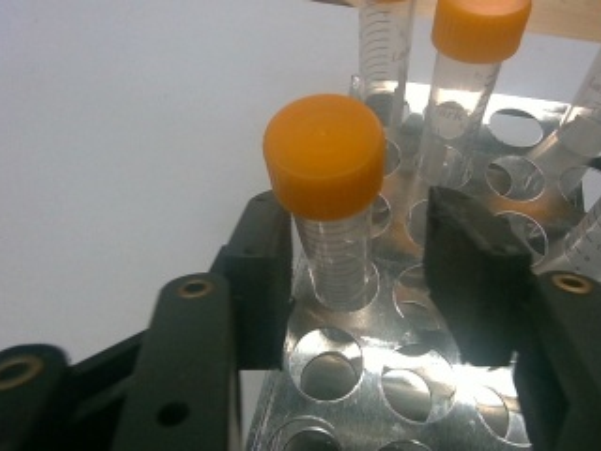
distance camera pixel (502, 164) Depth: 13.2 centimeters.
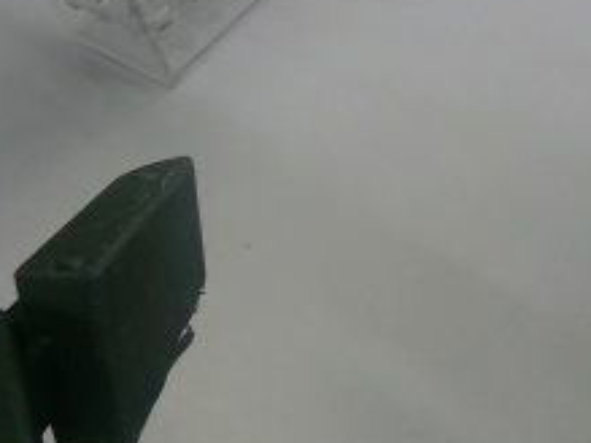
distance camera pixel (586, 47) Depth: 25.9 centimeters.
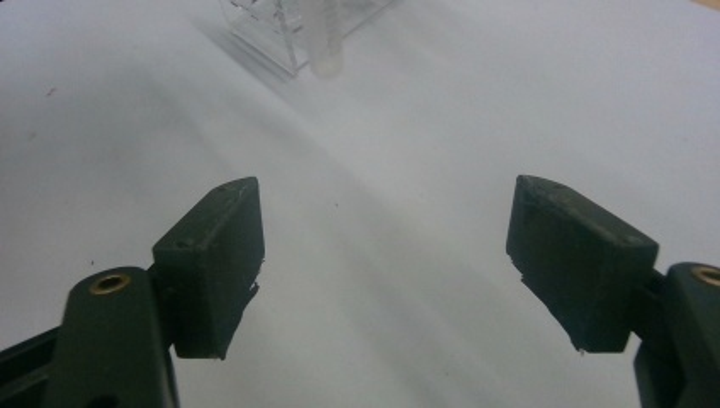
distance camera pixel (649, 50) Depth: 24.1 centimeters.
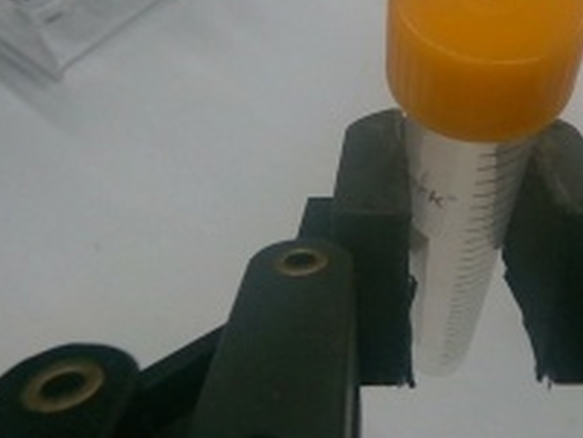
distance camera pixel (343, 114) Depth: 29.6 centimeters.
